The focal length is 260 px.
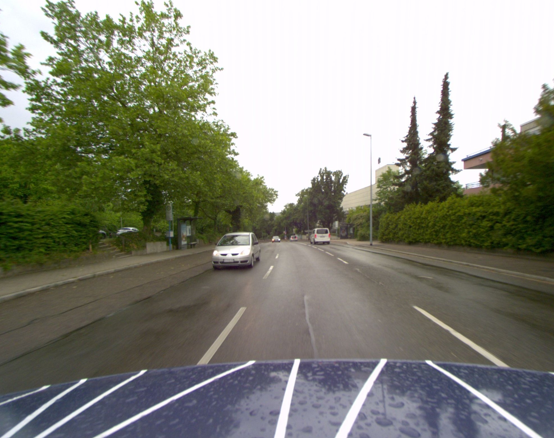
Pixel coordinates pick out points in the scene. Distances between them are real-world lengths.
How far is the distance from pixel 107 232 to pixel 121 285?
871cm

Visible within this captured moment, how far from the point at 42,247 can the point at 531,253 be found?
65.2ft

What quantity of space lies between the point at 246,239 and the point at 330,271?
468cm

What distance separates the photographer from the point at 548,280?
668 centimetres

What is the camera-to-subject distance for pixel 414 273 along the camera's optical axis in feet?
28.7

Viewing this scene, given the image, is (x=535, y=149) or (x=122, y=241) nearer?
(x=535, y=149)

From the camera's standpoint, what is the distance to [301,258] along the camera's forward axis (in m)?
14.5

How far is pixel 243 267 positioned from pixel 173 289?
3.02 metres

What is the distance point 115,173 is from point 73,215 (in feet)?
10.0

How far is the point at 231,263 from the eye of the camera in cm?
1036

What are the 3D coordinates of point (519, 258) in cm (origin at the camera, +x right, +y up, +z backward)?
(1083, -174, -1040)

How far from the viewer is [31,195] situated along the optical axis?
28.0m

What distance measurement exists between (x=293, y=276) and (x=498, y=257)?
10072 mm

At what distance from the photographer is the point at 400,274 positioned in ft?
28.1

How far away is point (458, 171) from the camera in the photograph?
2109cm

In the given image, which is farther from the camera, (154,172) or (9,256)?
(154,172)

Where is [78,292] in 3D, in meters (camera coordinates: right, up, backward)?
(-5.61, -2.13, -7.74)

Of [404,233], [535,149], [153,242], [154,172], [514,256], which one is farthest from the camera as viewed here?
[404,233]

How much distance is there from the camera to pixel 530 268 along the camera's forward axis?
27.6 feet

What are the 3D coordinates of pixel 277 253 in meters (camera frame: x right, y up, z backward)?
(0.11, -2.50, -18.10)

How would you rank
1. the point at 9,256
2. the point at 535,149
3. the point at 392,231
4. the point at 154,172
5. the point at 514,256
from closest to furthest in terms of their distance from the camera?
the point at 535,149, the point at 9,256, the point at 514,256, the point at 154,172, the point at 392,231

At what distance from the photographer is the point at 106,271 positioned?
1092 cm

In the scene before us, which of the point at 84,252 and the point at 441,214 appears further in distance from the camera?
the point at 441,214
